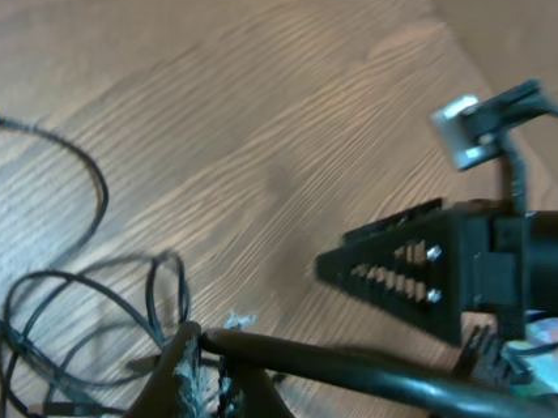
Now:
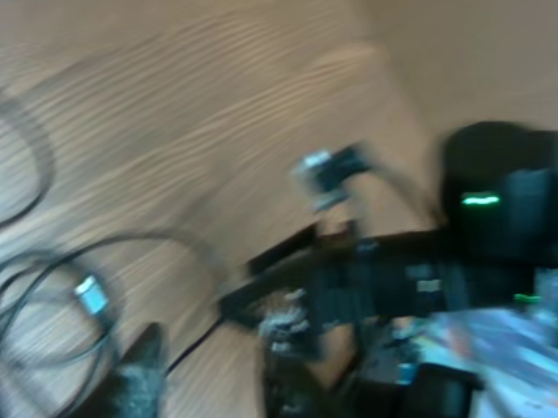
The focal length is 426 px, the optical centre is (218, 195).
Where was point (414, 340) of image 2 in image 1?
[528, 358]
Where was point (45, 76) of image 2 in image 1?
[88, 100]
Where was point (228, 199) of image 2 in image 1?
[293, 211]
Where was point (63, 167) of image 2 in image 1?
[115, 195]
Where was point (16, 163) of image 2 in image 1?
[66, 196]
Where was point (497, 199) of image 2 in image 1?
moved
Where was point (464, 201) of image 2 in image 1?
moved
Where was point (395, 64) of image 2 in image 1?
[466, 40]
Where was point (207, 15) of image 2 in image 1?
[252, 12]
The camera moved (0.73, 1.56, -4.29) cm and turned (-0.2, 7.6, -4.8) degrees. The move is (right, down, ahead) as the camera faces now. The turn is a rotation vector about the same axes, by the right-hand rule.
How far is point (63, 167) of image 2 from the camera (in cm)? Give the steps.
In image 1: (115, 195)
Lens distortion: small
Corrected for the turn = (115, 195) rotated by (0.2, -7.6, 4.8) degrees = (53, 182)
Disparity in y = 182 - 167 = 15 px
Pixels from centre = 182 - 195 = -13 px
Depth = (focal length · move down - pixels from centre · move ahead) / disparity = (426 · 1.56 - (-13) · (-4.29)) / 15 = (664.56 - 55.77) / 15 = 608.79 / 15 = 40.6 cm
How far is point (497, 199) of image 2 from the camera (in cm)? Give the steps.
In image 1: it moved, so can't triangulate
Depth ≈ 22.6 cm
